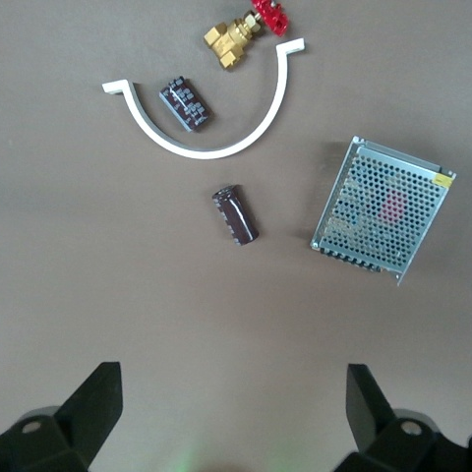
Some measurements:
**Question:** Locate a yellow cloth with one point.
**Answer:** No yellow cloth in view, so I can't say.

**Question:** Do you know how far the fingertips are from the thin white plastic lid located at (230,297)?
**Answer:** I can't see the thin white plastic lid here.

**Question:** How far to go forward till I'm level with the electrolytic capacitor located at (235,215)?
**Answer:** Close to 0.251 m.

